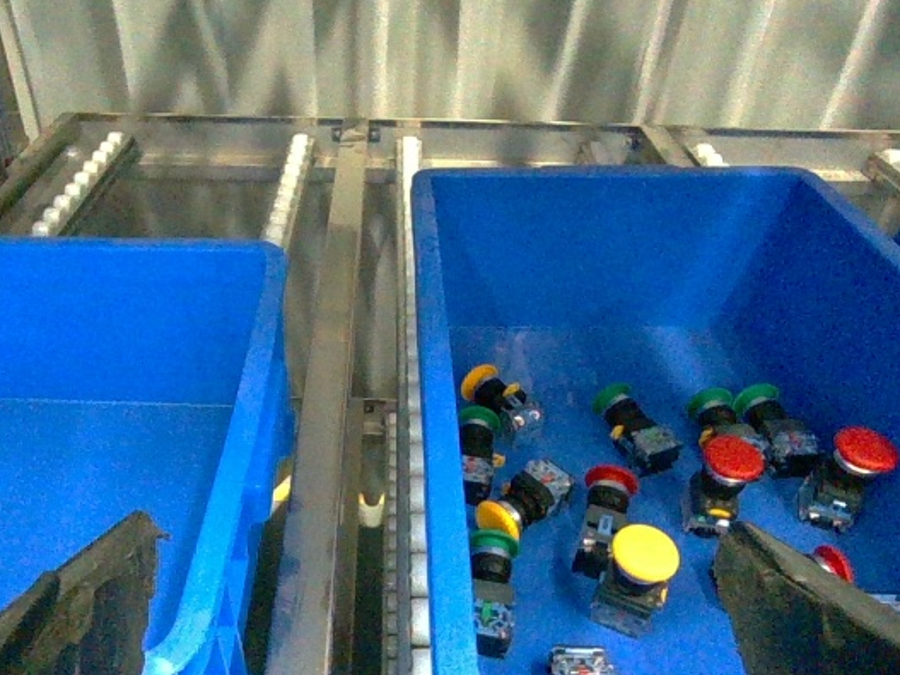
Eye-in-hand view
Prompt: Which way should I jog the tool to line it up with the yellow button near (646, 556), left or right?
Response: right

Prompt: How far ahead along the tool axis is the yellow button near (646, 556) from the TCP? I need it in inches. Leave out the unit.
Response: 9.1

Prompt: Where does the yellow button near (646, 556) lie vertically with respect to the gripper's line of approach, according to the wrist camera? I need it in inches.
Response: down 9.0

